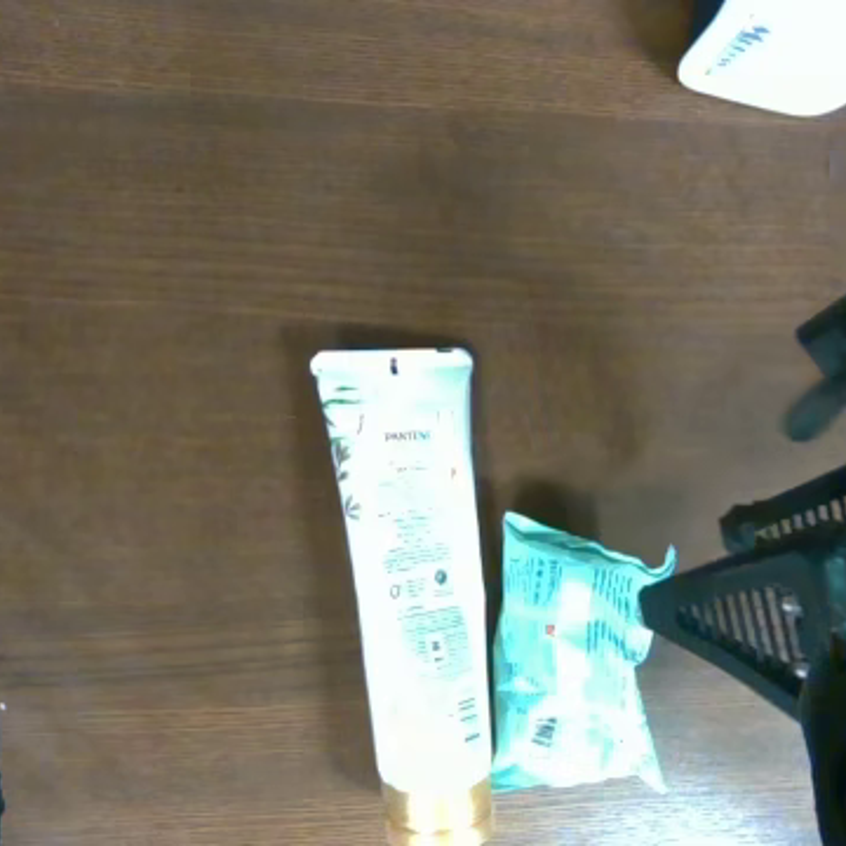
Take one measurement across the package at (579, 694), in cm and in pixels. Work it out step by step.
True size ≈ 11.4 cm
Opposite edges: (576, 784), (586, 540)
Apparent size = √((586 − 576)² + (784 − 540)²) = 244 px
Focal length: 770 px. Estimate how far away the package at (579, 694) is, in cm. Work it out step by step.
Distance = focal length × true size / apparent size = 770 × 11.4 / 244 = 36.0 cm
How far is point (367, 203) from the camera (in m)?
0.361
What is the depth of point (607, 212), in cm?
37.7
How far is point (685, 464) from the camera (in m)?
0.379
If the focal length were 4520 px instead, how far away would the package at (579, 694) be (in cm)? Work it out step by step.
Distance = focal length × true size / apparent size = 4520 × 11.4 / 244 = 211.2 cm
